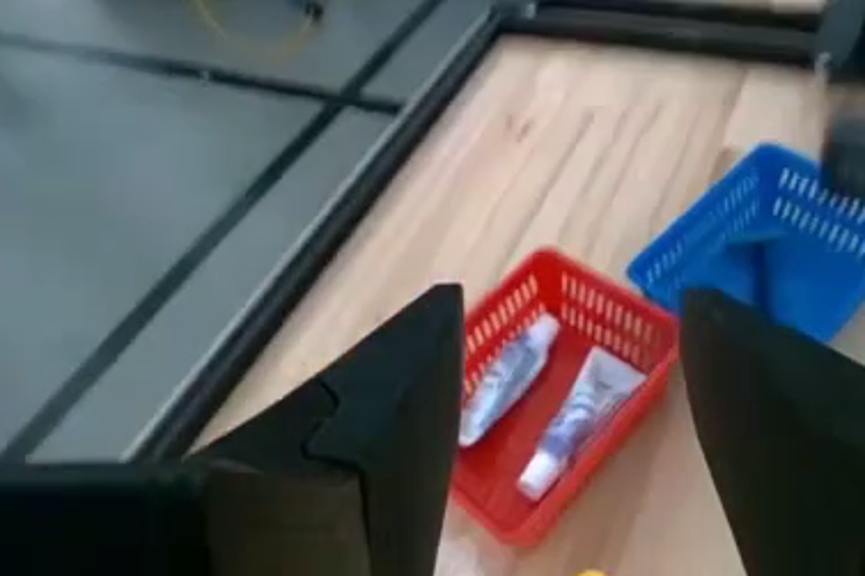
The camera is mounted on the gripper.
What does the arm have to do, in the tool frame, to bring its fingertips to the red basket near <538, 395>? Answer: right 0.2 in, then down 8.3 in, then forward 11.1 in
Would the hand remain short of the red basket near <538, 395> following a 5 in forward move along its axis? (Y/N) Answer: Y
